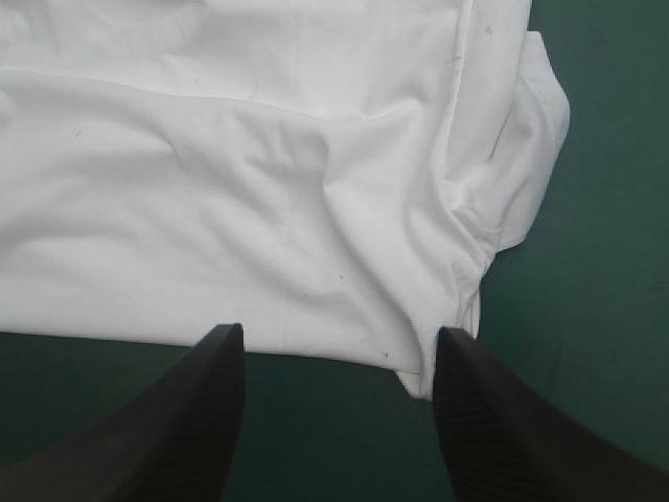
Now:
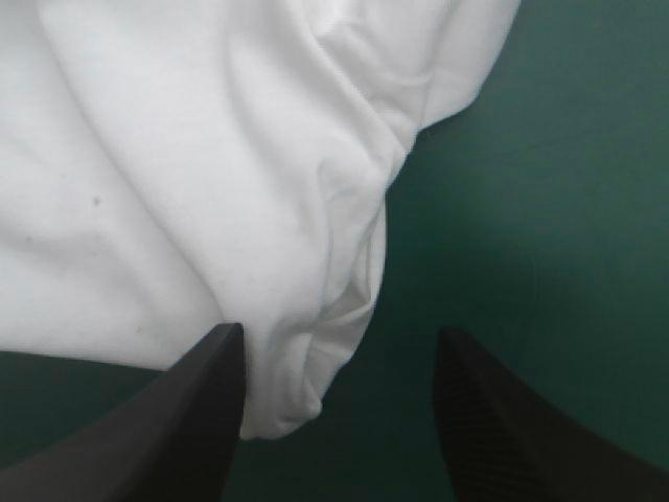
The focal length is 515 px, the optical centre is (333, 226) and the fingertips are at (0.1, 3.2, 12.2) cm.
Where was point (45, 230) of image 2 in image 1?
[314, 290]
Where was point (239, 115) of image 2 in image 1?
[411, 241]
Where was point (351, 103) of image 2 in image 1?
[463, 237]
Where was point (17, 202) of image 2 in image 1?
[302, 277]
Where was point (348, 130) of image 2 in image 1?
[464, 250]
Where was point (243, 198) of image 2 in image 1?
[413, 276]
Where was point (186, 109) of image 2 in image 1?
[387, 237]
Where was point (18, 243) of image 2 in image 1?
[300, 297]
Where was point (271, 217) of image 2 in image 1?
[431, 285]
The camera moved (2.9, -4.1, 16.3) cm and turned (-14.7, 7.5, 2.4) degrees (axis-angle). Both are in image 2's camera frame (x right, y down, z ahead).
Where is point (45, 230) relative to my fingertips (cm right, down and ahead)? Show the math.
Match in image 1: (314, 290)
Lens distortion: small
Without the rotation = (314, 290) rotated by (14.7, -7.5, -2.4) degrees = (245, 159)
Parallax in x = 245 − 45 = 200 px
Pixels from centre = 245 − 333 = -88 px
Depth = (focal length × move right − pixels from centre × move ahead) ÷ parallax = (515 × 2.9 − (-88) × 16.3) ÷ 200 = (1493.5 − (-1434.4)) ÷ 200 = 2927.9 ÷ 200 = 14.6 cm
Right of the camera = (x − centre x) × depth ÷ focal length = (45 − 333) × 14.6 ÷ 515 = -8.2 cm
Down from the camera = (y − centre y) × depth ÷ focal length = (230 − 226) × 14.6 ÷ 515 = 0.1 cm
Offset = (right, down, depth) − fingertips = (-8.2, 0.1, 14.6) − (0.1, 3.2, 12.2) = (-8.3, -3.1, 2.4) cm
Between the fingers? no
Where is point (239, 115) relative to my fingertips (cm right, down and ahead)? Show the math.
Match in image 1: (411, 241)
Lens distortion: small
Without the rotation = (411, 241) rotated by (14.7, -7.5, -2.4) degrees = (342, 105)
Parallax in x = 342 − 239 = 103 px
Pixels from centre = 342 − 333 = 9 px
Depth = (focal length × move right − pixels from centre × move ahead) ÷ parallax = (515 × 2.9 − 9 × 16.3) ÷ 103 = (1493.5 − 146.7) ÷ 103 = 1346.8 ÷ 103 = 13.1 cm
Right of the camera = (x − centre x) × depth ÷ focal length = (239 − 333) × 13.1 ÷ 515 = -2.4 cm
Down from the camera = (y − centre y) × depth ÷ focal length = (115 − 226) × 13.1 ÷ 515 = -2.8 cm
Offset = (right, down, depth) − fingertips = (-2.4, -2.8, 13.1) − (0.1, 3.2, 12.2) = (-2.5, -6.0, 0.9) cm
Between the fingers? no
